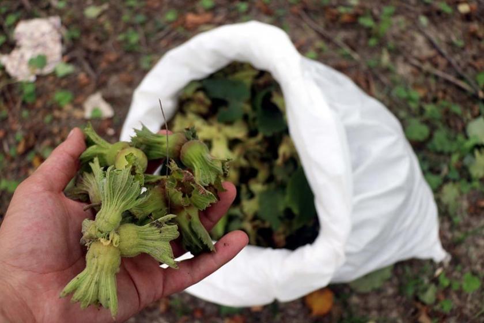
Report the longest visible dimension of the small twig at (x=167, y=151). Probably 72 millimetres.
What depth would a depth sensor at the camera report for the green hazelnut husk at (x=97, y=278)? Estimated at 381 millimetres.
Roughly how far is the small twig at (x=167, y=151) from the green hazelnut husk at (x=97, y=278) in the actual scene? I'd say 98 millimetres.
